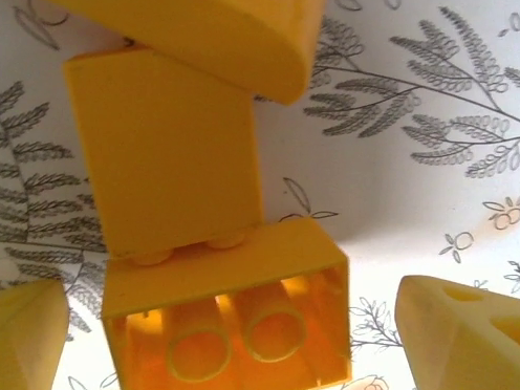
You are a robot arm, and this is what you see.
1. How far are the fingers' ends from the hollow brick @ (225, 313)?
8 millimeters
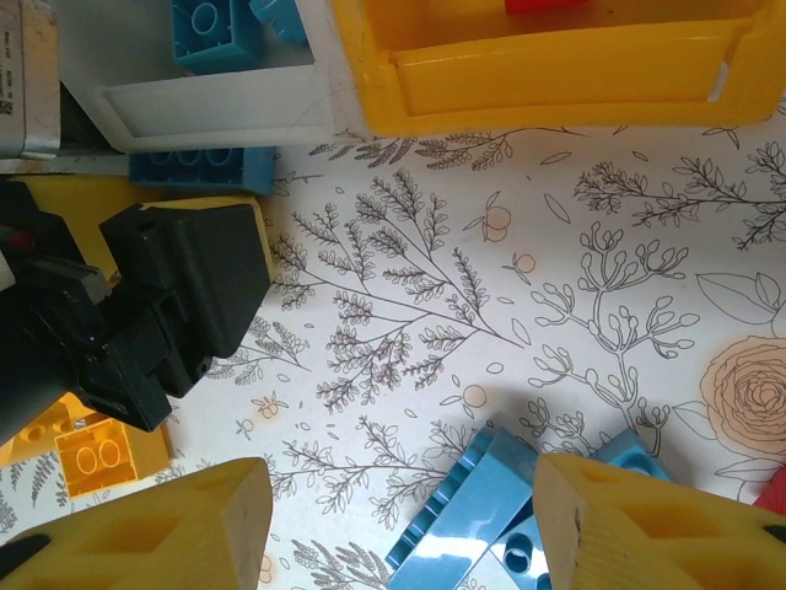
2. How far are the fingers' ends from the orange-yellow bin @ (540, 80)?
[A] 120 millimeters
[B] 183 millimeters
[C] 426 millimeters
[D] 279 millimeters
A
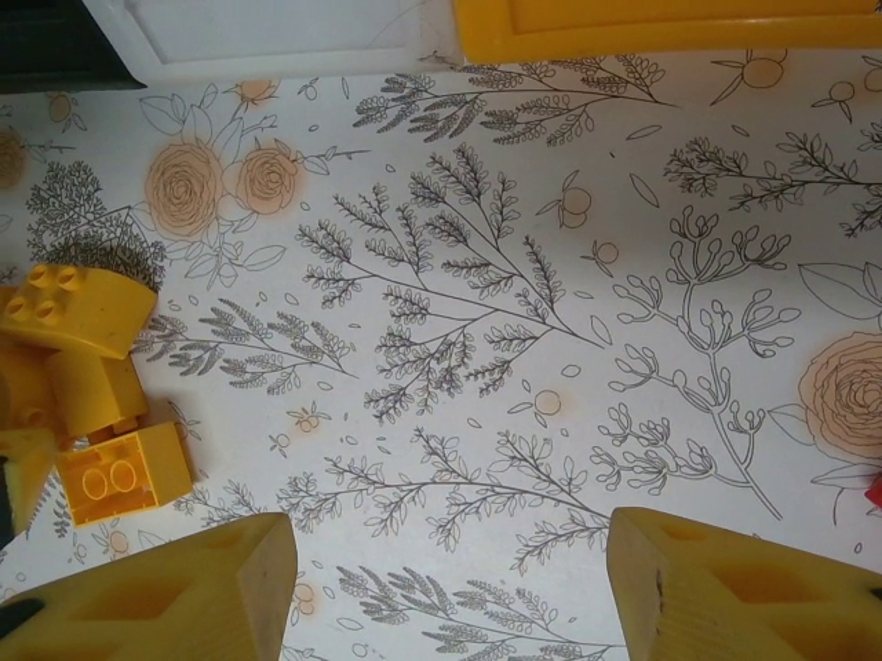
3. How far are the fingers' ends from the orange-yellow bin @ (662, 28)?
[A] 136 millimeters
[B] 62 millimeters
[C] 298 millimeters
A
